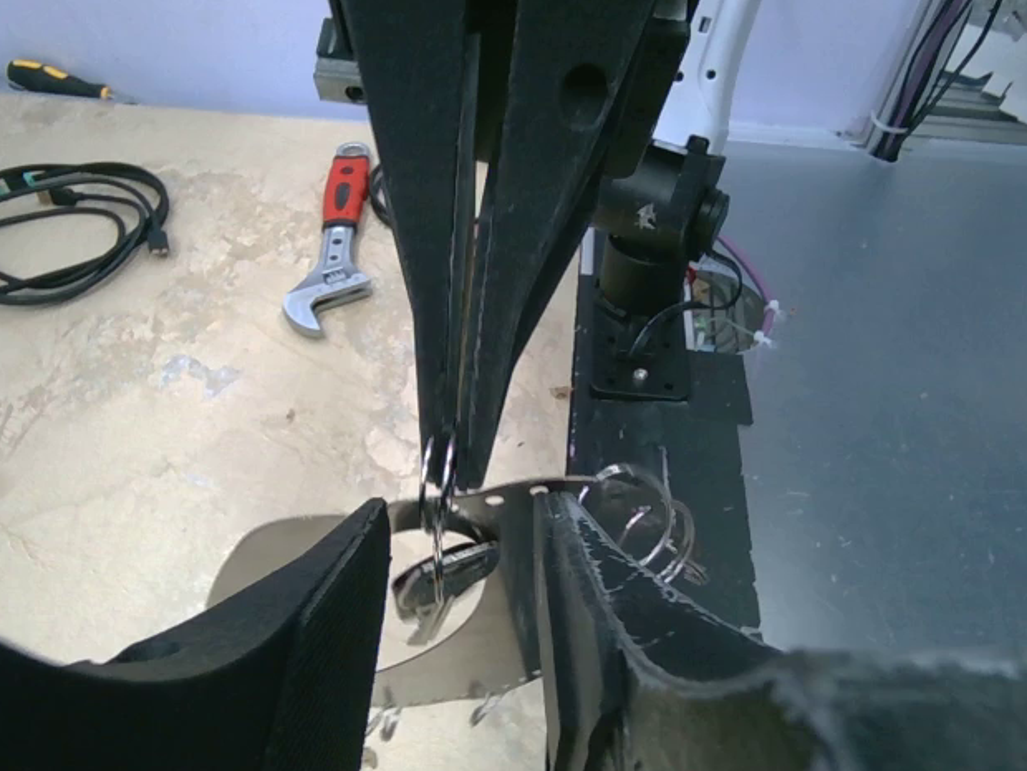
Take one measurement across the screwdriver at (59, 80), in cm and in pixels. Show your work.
Physical span ~ 11.1 cm
Endpoints: (8, 71), (111, 91)
Apparent span = sqrt((111 - 8)**2 + (91 - 71)**2) = 105 px
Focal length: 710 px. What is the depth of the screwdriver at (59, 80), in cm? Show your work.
Depth = focal length * physical span / apparent span = 710 * 11.1 / 105 = 75.1 cm
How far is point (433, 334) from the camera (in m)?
0.128
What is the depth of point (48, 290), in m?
0.545
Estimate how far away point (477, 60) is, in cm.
10.8
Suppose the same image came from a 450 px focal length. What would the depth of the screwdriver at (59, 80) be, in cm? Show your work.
Depth = focal length * physical span / apparent span = 450 * 11.1 / 105 = 47.6 cm
